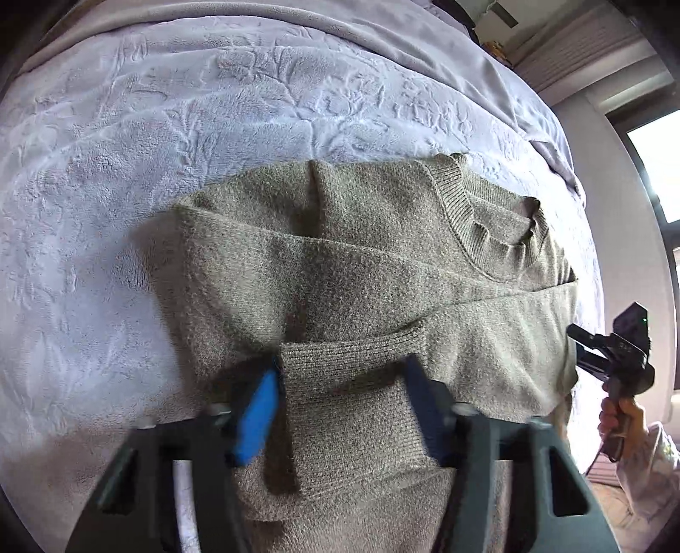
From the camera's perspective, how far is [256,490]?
8.9 cm

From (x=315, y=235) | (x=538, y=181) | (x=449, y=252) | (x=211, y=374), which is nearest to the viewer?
(x=211, y=374)

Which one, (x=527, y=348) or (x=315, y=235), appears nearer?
(x=315, y=235)

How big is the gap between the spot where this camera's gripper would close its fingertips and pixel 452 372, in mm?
66

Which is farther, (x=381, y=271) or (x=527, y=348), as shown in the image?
(x=527, y=348)

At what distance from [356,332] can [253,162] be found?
10.4 centimetres

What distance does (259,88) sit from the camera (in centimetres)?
12.6

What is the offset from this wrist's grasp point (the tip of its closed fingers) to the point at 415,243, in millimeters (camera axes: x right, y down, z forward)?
(41, -61, 12)

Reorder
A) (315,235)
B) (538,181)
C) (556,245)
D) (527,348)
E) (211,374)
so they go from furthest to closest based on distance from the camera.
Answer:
(538,181) > (556,245) > (527,348) > (315,235) > (211,374)

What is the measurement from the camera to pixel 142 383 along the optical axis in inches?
3.50

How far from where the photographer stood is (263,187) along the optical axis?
11.6 centimetres

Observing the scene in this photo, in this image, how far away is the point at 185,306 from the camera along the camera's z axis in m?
0.094

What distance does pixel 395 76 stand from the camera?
165 mm

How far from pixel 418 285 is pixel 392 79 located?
0.575ft

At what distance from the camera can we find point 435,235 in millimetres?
152

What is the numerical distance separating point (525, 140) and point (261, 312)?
1.793 ft

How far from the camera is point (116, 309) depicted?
0.090m

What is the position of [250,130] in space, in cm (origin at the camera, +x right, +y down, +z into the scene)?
(-5.3, -9.1, 12.4)

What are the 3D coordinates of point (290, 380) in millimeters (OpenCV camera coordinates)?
(-21, 37, 103)

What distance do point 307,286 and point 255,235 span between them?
33 mm

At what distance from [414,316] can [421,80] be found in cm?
21.9

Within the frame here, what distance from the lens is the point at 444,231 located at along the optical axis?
156 millimetres

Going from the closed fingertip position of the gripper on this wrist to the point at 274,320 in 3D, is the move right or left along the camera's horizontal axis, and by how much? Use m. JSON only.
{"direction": "left", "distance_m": 0.028}

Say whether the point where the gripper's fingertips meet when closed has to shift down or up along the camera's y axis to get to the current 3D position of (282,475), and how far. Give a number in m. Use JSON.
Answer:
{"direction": "down", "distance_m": 0.051}

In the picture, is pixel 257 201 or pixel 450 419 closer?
pixel 450 419

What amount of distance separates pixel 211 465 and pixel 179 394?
6.3 cm

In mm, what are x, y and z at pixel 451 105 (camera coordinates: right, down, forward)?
(108, -181, 196)
